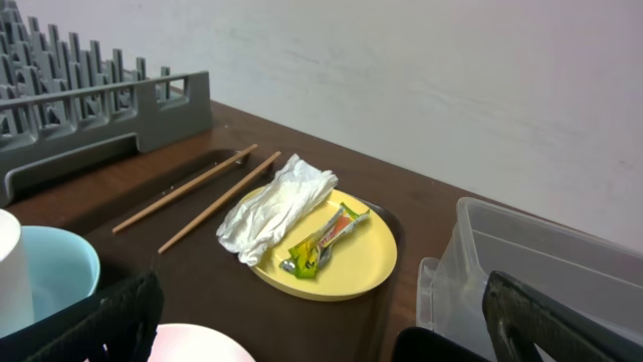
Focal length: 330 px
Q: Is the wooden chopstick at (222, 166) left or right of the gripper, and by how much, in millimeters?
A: 133 mm to the left
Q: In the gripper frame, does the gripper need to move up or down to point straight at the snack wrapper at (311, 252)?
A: Down
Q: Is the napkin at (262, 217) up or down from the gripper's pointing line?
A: Down
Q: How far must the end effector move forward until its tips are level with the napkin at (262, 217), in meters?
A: 0.234 m
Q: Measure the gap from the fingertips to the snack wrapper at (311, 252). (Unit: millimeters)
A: 243 mm
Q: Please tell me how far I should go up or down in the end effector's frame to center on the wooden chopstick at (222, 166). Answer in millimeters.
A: 97 mm down
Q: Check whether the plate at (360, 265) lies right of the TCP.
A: Yep
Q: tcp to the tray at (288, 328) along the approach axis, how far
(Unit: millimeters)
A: 123 mm
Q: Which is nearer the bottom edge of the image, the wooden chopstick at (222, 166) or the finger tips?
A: The finger tips
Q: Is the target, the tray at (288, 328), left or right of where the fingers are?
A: Left
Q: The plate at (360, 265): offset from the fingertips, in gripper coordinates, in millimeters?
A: 43 mm to the right, 158 mm down, 208 mm forward
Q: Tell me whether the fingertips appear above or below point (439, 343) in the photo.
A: Above
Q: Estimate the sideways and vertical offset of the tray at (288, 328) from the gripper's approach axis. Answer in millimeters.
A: 26 mm to the left, 154 mm down
